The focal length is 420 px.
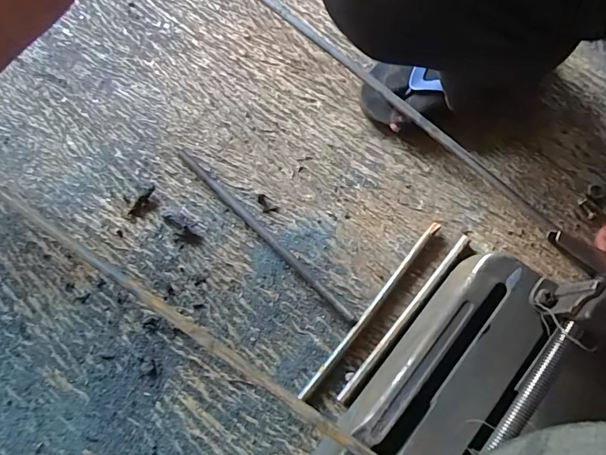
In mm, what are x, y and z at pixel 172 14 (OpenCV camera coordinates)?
(-185, -301, 589)

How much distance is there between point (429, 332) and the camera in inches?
16.08

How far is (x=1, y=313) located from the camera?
0.495 meters

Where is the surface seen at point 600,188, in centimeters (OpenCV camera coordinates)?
(35.7, -4.7, 50.1)

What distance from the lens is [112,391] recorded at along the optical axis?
1.523 ft

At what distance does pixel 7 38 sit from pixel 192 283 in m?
0.294

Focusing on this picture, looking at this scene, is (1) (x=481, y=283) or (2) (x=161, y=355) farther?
(2) (x=161, y=355)

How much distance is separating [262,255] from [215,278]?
6.2 centimetres

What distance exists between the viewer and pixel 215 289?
0.490 meters

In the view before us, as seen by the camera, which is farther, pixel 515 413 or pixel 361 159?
pixel 361 159

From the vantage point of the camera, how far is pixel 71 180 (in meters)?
0.527

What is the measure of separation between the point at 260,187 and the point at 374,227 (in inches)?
5.85

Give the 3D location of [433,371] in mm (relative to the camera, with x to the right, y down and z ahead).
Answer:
(123, 136, 394)

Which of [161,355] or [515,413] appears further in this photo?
[161,355]

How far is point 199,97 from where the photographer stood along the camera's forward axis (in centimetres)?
55.7

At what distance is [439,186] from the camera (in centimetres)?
51.5

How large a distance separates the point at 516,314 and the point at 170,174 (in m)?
0.423

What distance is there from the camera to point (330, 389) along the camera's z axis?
0.459 meters

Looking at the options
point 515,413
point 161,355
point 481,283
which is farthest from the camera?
point 161,355

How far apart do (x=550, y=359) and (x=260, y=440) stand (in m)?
0.297

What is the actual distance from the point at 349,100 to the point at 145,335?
1.271 ft

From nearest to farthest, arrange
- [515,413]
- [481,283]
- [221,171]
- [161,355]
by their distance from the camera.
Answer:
[515,413]
[481,283]
[161,355]
[221,171]

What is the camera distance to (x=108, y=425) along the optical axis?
457 mm
